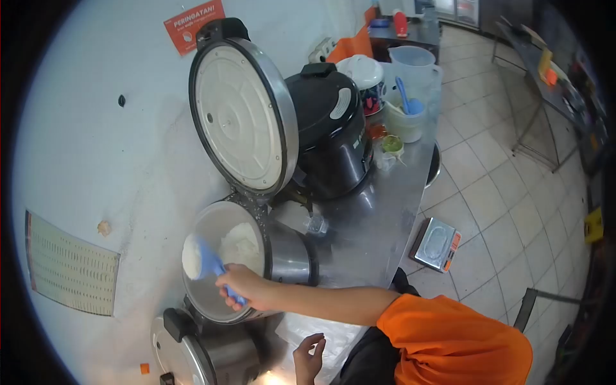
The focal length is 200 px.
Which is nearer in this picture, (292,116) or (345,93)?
(292,116)

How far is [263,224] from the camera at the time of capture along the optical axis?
484mm

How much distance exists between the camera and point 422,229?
4.034 feet

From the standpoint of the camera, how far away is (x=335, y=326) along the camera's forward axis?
1.918 feet

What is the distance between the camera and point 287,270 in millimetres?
509

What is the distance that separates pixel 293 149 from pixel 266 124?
0.066m

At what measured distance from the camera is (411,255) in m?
1.200

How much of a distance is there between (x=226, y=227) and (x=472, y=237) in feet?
5.156

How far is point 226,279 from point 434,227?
1.357 meters

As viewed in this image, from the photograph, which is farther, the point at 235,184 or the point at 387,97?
the point at 387,97

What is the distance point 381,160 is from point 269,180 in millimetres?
472

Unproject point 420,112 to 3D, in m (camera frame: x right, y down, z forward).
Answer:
(0.428, -0.325, 0.669)

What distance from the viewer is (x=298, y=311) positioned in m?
0.281

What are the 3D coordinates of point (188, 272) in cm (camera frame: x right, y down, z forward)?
(-26.8, 16.7, 33.0)

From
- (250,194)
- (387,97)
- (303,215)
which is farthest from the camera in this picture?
(303,215)

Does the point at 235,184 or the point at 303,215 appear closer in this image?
the point at 235,184

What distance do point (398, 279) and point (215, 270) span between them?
50.86 inches

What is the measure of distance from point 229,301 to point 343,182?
573 mm

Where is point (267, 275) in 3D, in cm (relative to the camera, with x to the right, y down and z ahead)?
(-11.2, 19.4, 42.8)

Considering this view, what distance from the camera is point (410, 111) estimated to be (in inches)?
26.09

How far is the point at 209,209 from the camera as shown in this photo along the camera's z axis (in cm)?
62.8

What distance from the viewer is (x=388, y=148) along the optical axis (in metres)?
0.755

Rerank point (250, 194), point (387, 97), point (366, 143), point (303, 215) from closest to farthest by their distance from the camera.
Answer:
point (250, 194) → point (366, 143) → point (387, 97) → point (303, 215)
